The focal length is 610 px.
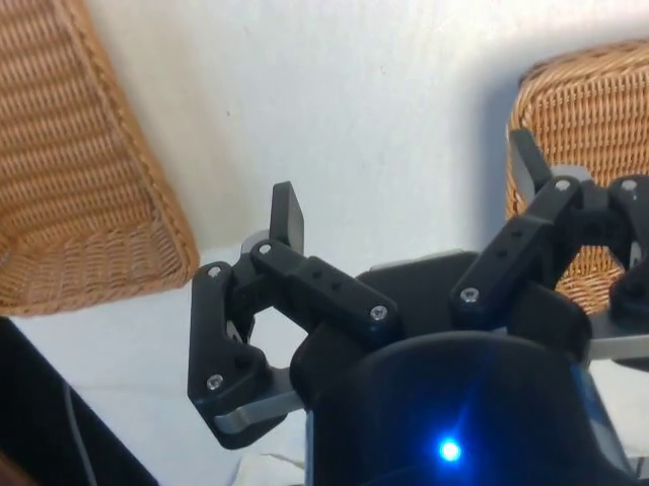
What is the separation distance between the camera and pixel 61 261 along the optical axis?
553 mm

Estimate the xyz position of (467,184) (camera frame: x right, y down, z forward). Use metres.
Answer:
(0.128, -0.063, 0.560)

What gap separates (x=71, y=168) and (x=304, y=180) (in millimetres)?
192

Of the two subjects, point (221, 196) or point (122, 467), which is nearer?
point (221, 196)

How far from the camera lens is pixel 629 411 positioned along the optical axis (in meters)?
0.85

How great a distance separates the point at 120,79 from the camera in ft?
1.54

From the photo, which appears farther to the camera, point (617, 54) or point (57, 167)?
point (57, 167)

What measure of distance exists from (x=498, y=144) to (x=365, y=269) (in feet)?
0.59

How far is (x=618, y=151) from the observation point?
52.8 cm

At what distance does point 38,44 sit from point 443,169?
33.3cm

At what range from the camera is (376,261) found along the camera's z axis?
0.62m

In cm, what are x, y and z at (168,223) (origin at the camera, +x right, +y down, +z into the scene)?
(-12.2, -2.4, 48.0)

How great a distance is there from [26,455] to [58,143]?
2.156ft

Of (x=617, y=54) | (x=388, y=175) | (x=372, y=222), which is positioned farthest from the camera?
(x=372, y=222)

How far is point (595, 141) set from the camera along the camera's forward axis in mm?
520

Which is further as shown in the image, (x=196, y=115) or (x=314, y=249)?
(x=314, y=249)

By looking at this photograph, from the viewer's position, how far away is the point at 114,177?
1.685 feet

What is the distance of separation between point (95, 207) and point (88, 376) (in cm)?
26.4

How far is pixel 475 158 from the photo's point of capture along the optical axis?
541 mm

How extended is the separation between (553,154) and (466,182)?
0.248 feet

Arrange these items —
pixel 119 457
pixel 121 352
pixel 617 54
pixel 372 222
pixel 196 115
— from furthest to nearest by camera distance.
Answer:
pixel 119 457, pixel 121 352, pixel 372 222, pixel 196 115, pixel 617 54

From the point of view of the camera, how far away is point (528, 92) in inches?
16.70

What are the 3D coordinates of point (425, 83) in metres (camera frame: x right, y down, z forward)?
(0.078, -0.135, 0.488)
